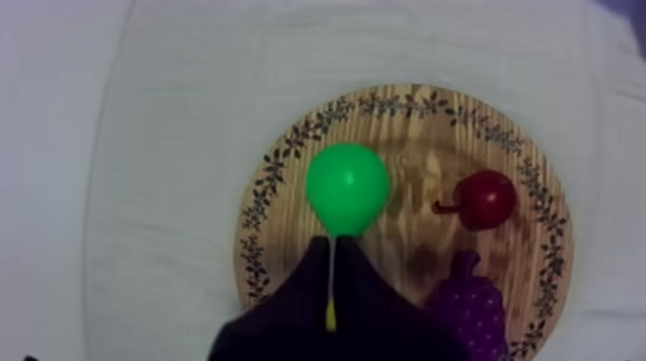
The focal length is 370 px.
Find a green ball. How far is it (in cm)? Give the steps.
Position in the image: (348, 180)
Endpoints: (326, 147), (369, 224)
Size in the image = sqrt((369 - 326)**2 + (224 - 147)**2) = 88 px
Real size ~ 7.2 cm
Depth = focal length * real size / size in the image = 370 * 7.2 / 88 = 30.3 cm
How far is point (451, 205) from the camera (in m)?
0.330
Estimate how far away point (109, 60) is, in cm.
41.9
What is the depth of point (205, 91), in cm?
38.9
